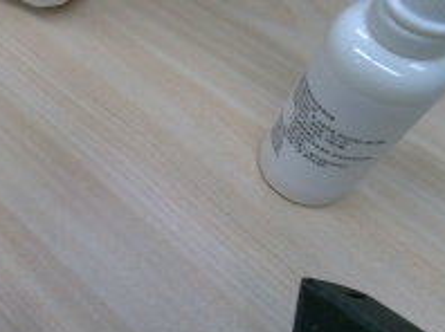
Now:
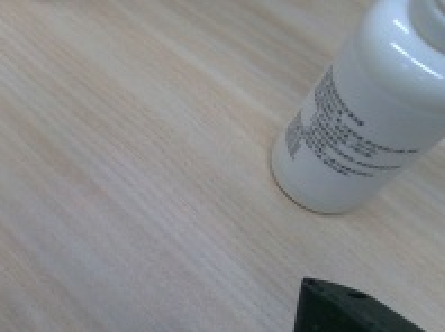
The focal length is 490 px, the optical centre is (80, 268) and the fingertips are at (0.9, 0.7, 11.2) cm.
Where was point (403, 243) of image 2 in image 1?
[382, 231]
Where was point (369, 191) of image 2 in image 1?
[348, 184]
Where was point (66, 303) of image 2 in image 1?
[74, 288]
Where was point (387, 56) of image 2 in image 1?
[352, 60]
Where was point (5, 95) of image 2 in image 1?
[18, 105]
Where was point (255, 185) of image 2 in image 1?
[245, 181]
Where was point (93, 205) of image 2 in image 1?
[98, 200]
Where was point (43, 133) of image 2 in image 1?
[53, 138]
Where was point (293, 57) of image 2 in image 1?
[277, 68]
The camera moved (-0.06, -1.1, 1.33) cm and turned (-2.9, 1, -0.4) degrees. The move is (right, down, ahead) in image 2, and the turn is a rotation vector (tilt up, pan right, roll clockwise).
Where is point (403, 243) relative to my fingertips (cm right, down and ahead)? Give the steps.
In image 1: (382, 231)
Lens distortion: small
With the camera's turn undone = (382, 231) rotated by (2.9, -1, 0.4) degrees = (372, 209)
Parallax in y = 209 - 243 = -34 px
Pixels from centre = 209 - 268 = -59 px
Depth = (focal length * move down - pixels from centre * move ahead) / parallax = (490 * (-1.1) - (-59) * 1.33) / (-34) = (-539 - (-78.47)) / (-34) = -460.53 / (-34) = 13.5 cm
Right of the camera = (x - centre x) * depth / focal length = (403 - 80) * 13.5 / 490 = 8.9 cm
Down from the camera = (y - centre y) * depth / focal length = (243 - 268) * 13.5 / 490 = -0.7 cm
From the fingertips = (right, down, depth) - fingertips = (8.9, -0.7, 13.5) - (0.9, 0.7, 11.2) = (8.0, -1.4, 2.3) cm
Between the fingers? no
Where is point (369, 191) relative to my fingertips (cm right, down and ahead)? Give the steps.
In image 1: (348, 184)
Lens distortion: small
With the camera's turn undone = (348, 184) rotated by (2.9, -1, 0.4) degrees = (340, 161)
Parallax in y = 161 - 191 = -30 px
Pixels from centre = 161 - 268 = -107 px
Depth = (focal length * move down - pixels from centre * move ahead) / parallax = (490 * (-1.1) - (-107) * 1.33) / (-30) = (-539 - (-142.31)) / (-30) = -396.69 / (-30) = 13.2 cm
Right of the camera = (x - centre x) * depth / focal length = (369 - 80) * 13.2 / 490 = 7.8 cm
Down from the camera = (y - centre y) * depth / focal length = (191 - 268) * 13.2 / 490 = -2.1 cm
From the fingertips = (right, down, depth) - fingertips = (7.8, -2.1, 13.2) - (0.9, 0.7, 11.2) = (6.9, -2.8, 2.0) cm
Between the fingers? no
